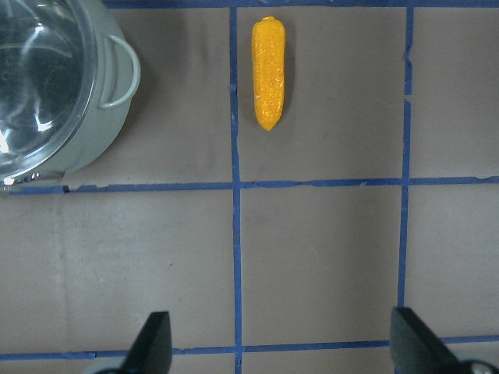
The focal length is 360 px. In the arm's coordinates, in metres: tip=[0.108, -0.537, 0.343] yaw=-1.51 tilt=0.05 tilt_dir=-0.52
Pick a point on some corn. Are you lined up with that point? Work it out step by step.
Corn: at (269, 35)
Where the gripper would land: (254, 216)
Offset right in the image ≈ 0.021 m
Offset up in the image ≈ 0.228 m
Image right, in the arm's axes = (cos(yaw), sin(yaw)) = (cos(-1.51), sin(-1.51)) = (0.061, -0.998)
Image up, in the arm's axes = (-sin(yaw), cos(yaw)) = (0.998, 0.061)
Move = offset right * image right + offset up * image up = 0.021 * (0.061, -0.998) + 0.228 * (0.998, 0.061) = (0.229, -0.007) m
Target = tip + move = (0.108, -0.537) + (0.229, -0.007) = (0.337, -0.544) m
Length of the move = sqrt(0.229^2 + (-0.007)^2) = 0.229 m
Lined up (within 0.02 m)? 0.229 >= 0.02, so no
